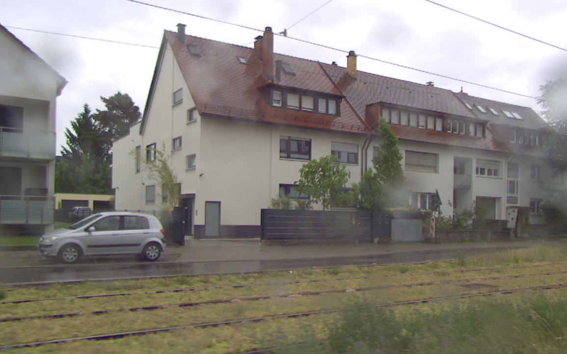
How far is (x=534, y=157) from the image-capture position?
42.6 meters

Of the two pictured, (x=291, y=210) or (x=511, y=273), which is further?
(x=291, y=210)

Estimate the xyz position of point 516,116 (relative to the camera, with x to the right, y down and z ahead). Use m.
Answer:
(21.93, -5.47, 47.07)

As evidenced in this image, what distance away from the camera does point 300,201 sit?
2448cm

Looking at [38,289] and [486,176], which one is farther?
[486,176]

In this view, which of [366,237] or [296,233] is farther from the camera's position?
[366,237]

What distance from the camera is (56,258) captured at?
14.0 m

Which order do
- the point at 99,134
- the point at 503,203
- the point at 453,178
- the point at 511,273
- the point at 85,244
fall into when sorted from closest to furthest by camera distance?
the point at 511,273
the point at 85,244
the point at 453,178
the point at 503,203
the point at 99,134

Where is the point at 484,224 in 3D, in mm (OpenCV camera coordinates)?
(13321, 3059, 32702)

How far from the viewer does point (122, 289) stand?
9.20m

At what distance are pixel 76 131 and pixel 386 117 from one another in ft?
185

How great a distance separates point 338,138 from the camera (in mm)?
30990

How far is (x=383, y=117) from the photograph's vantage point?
34114 millimetres

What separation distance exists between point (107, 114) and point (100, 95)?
3212mm

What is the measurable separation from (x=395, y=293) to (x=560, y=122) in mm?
36786

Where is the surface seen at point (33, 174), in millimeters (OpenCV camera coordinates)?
(-12056, -106, 22831)

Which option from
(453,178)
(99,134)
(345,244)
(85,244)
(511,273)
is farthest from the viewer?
(99,134)

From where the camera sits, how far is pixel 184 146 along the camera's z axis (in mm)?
27591

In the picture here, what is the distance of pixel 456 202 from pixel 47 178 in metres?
29.6

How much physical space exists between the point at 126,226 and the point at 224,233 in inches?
461

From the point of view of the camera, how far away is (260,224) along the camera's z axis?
22.6 meters

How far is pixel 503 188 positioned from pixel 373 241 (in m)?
21.0

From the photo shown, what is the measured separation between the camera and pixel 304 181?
83.5ft
